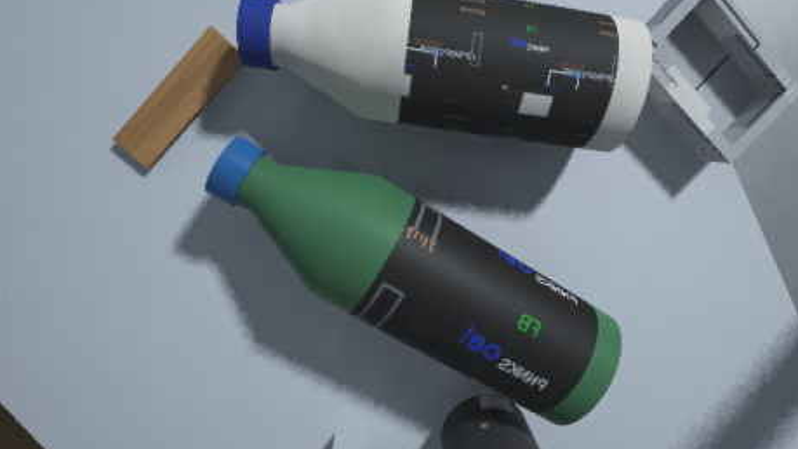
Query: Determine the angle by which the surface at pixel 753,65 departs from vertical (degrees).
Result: 1
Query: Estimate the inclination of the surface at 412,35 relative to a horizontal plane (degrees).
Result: 7
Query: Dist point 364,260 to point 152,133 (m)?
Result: 0.131
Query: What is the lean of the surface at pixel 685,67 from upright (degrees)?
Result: 90
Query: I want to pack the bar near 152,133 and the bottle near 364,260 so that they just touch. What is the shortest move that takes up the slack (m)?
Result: 0.031
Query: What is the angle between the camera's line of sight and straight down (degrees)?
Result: 10
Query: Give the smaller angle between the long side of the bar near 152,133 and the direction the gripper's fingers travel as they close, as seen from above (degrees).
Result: 47
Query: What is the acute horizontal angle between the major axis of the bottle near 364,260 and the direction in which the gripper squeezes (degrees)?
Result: 31
